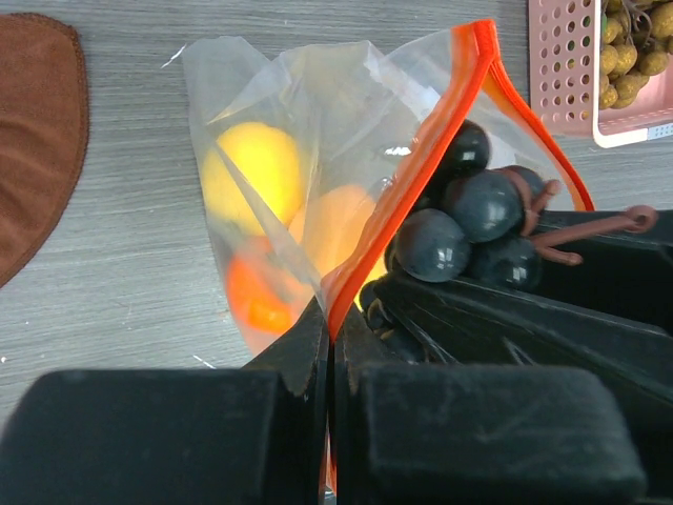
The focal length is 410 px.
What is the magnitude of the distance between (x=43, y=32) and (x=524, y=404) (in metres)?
0.36

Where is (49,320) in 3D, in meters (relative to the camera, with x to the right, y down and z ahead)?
(-0.227, 0.052, 0.322)

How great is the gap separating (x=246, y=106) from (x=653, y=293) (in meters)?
0.30

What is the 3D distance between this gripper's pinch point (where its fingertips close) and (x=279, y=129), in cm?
22.6

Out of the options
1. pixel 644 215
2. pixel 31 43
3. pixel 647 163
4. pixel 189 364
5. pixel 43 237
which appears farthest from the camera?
pixel 647 163

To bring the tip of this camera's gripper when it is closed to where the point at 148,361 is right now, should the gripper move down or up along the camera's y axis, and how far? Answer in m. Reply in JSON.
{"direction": "down", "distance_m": 0.076}

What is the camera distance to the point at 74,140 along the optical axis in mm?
296

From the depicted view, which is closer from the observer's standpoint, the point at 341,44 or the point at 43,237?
the point at 43,237

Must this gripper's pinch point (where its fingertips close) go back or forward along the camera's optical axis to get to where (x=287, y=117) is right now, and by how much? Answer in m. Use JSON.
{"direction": "forward", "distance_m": 0.191}

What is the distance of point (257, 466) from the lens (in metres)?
0.03

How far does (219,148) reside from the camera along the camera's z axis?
31.3 cm

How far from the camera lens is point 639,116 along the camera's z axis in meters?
0.43

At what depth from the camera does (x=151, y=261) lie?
337 millimetres

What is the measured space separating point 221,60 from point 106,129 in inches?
3.98

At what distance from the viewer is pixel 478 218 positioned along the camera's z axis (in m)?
0.11

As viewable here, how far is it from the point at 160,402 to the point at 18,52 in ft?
1.13

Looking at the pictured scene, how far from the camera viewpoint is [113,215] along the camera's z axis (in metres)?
0.32

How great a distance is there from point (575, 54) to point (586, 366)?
1.176ft

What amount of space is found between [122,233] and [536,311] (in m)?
0.32

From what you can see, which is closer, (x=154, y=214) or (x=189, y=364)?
(x=154, y=214)

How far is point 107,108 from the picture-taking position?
11.88 inches

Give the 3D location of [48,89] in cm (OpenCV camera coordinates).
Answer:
(-20.1, -11.5, 28.4)

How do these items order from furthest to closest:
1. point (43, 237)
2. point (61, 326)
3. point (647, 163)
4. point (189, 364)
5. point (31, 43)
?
point (647, 163)
point (189, 364)
point (61, 326)
point (43, 237)
point (31, 43)

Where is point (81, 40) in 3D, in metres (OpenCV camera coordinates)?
(-0.180, -0.151, 0.287)

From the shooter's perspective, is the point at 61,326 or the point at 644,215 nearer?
the point at 644,215

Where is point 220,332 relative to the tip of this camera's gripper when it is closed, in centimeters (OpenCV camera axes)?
(-10.3, 5.4, 22.1)

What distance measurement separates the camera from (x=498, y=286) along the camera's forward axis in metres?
0.11
